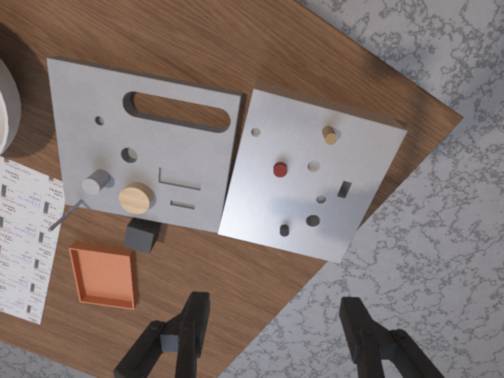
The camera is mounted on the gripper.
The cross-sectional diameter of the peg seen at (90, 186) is 19 millimetres.
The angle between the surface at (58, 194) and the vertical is 90 degrees.
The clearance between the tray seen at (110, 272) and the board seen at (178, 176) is 69 millimetres.
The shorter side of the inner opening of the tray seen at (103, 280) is 78 millimetres.
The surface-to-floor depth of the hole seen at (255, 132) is 6 millimetres.
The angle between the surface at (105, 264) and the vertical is 90 degrees.
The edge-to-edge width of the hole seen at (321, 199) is 10 millimetres.
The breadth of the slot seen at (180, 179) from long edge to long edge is 20 millimetres.
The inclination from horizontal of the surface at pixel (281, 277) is 0 degrees.
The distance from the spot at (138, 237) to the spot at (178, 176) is 94 millimetres.
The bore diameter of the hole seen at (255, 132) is 9 millimetres.
